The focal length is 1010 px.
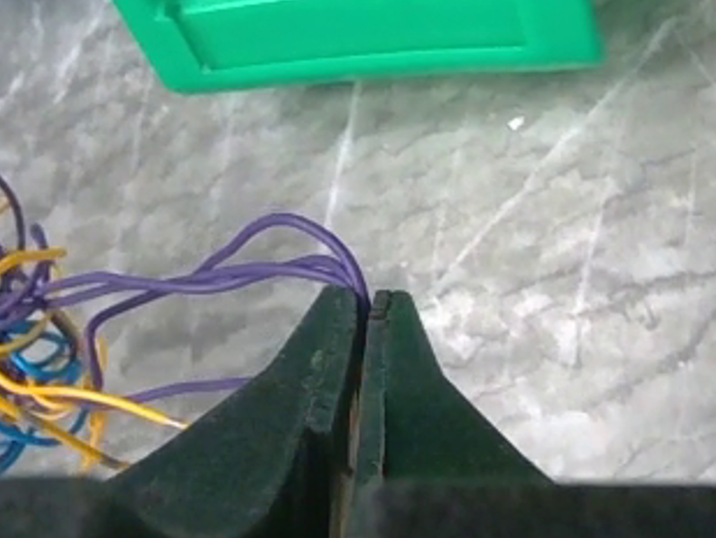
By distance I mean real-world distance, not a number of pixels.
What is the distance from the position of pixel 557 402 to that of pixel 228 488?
0.18 meters

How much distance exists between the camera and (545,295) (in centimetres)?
25.4

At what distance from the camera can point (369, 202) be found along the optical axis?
0.913 ft

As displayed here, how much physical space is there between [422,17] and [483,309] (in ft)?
0.26

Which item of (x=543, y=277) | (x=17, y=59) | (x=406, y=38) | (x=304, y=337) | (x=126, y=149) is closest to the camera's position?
(x=304, y=337)

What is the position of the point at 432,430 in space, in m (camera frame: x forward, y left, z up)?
(0.091, -0.007, -0.014)

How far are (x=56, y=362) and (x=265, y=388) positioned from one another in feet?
0.72

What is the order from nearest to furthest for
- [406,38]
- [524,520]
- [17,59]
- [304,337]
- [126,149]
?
[524,520], [304,337], [406,38], [126,149], [17,59]

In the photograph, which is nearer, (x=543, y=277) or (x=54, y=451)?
(x=543, y=277)

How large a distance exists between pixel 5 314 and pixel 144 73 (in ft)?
0.30

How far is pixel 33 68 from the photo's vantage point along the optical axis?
340 mm

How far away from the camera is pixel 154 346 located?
0.31 meters

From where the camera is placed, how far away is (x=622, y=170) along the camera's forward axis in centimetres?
24.6

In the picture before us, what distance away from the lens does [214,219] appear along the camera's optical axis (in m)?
0.30

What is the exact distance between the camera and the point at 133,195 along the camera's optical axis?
12.51 inches

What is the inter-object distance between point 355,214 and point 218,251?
46 mm

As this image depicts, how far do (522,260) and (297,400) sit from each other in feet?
0.54

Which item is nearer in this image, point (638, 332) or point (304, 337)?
point (304, 337)

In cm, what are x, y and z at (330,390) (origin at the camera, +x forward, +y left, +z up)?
(10.3, 0.3, -1.2)

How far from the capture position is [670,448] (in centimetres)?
23.9

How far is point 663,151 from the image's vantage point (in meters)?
0.24

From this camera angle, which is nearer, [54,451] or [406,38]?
[406,38]

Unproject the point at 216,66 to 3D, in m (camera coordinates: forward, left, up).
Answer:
(0.262, 0.037, 0.053)
